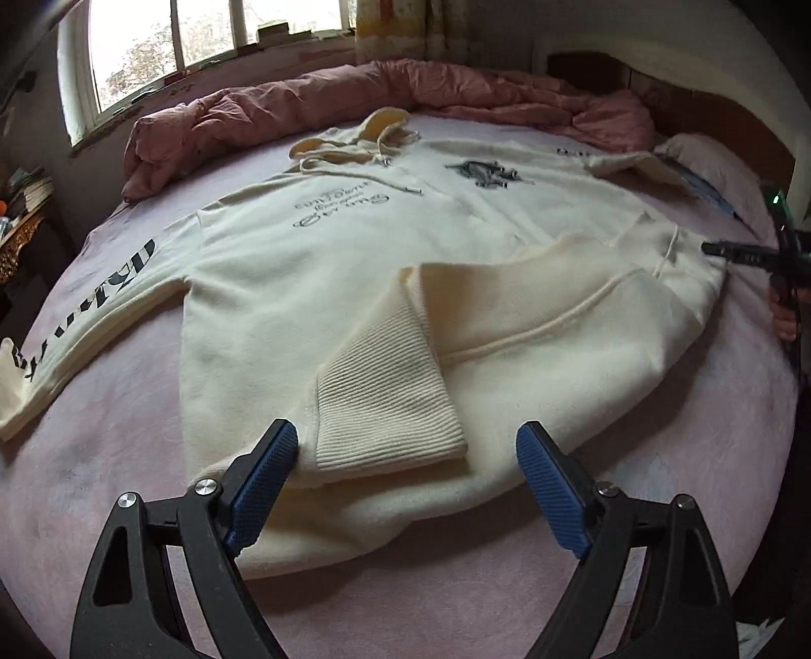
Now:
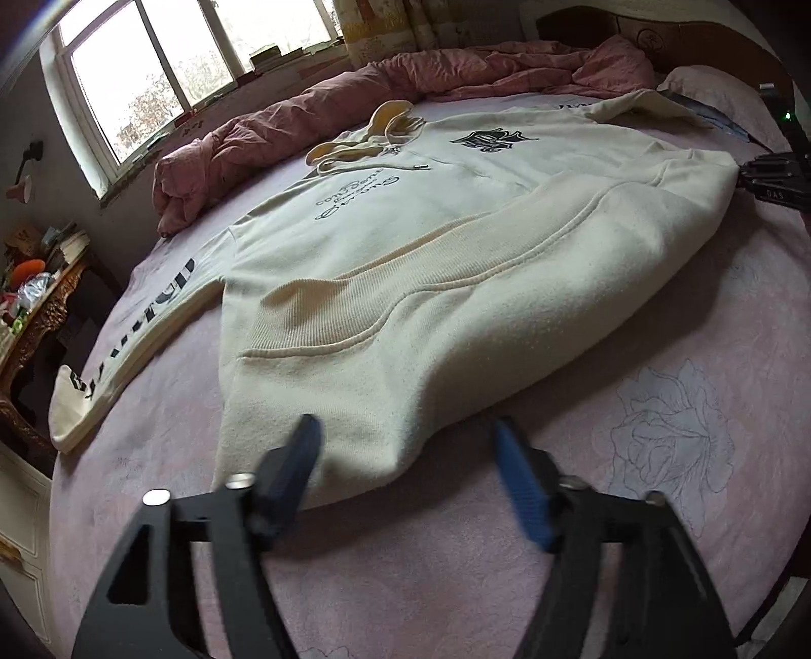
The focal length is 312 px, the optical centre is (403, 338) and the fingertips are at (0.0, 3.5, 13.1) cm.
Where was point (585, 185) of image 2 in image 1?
[599, 262]
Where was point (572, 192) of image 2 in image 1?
[584, 267]
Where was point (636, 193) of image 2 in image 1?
[649, 290]
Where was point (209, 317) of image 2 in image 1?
[166, 321]
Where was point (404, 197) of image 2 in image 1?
[394, 224]
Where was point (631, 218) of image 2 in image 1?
[641, 319]
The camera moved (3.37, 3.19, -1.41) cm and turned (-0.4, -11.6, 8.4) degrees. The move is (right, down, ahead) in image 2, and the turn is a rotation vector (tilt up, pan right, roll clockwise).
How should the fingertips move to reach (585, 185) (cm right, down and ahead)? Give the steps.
Match in image 1: (599, 262)
Lens distortion: too large to triangulate
Depth by eye ≈ 17.6 cm
Right of the camera ≈ 13.1 cm
Down from the camera ≈ -11.0 cm
From the fingertips = (right, down, depth) − fingertips = (13.1, -11.0, 17.6) − (0.0, 3.5, 13.1) = (13.1, -14.5, 4.5) cm
Between the fingers? no
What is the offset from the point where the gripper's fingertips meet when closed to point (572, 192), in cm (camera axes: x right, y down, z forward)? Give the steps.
Match in image 1: (584, 267)
Lens distortion: too large to triangulate
Depth by eye ≈ 18.0 cm
Right of the camera ≈ 12.0 cm
Down from the camera ≈ -10.4 cm
From the fingertips = (right, down, depth) − fingertips = (12.0, -10.4, 18.0) − (0.0, 3.5, 13.1) = (12.0, -13.9, 4.9) cm
Between the fingers? no
